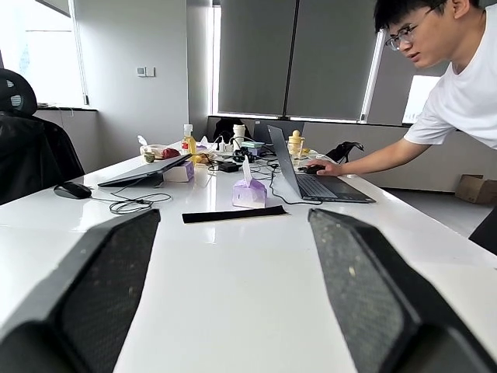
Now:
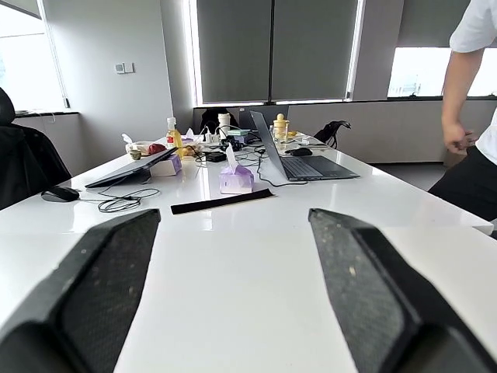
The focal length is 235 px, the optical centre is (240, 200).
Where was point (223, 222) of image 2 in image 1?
[233, 235]
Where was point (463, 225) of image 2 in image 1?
[485, 265]
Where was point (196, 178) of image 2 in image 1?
[207, 186]
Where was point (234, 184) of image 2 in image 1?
[248, 198]
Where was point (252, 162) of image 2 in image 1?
[265, 175]
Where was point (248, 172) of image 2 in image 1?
[262, 186]
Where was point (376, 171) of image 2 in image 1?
[391, 197]
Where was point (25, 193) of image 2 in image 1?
[38, 185]
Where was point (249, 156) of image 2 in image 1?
[262, 169]
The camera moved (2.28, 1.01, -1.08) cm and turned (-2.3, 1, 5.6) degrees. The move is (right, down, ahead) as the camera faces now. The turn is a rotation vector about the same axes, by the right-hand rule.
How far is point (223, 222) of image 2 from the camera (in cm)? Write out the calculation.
Match in image 1: (233, 235)
Lens distortion: small
Corrected for the turn = (233, 235) rotated by (2.3, -1, -5.6) degrees = (232, 226)
Shift in x = 232 - 223 = 9 px, too small to triangulate
Depth by eye ~ 52.3 cm
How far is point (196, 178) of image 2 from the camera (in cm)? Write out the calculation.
Match in image 1: (207, 186)
Lens distortion: small
Corrected for the turn = (207, 186) rotated by (2.3, -1, -5.6) degrees = (201, 180)
Shift in x = 201 - 196 = 5 px, too small to triangulate
Depth by eye ~ 83.4 cm
